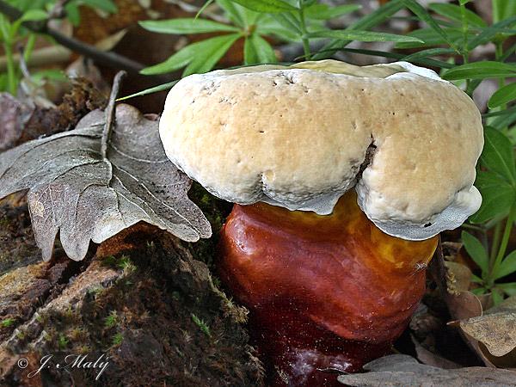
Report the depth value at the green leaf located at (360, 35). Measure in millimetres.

Its depth is about 254 mm.

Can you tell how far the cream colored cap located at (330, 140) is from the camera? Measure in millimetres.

About 205 mm.

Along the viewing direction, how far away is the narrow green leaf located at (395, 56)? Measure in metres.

Roughly 0.279 m.

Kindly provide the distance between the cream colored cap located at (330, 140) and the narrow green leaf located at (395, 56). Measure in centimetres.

It's about 8.7 cm.

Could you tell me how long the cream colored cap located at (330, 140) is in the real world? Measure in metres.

It comes to about 0.085 m.

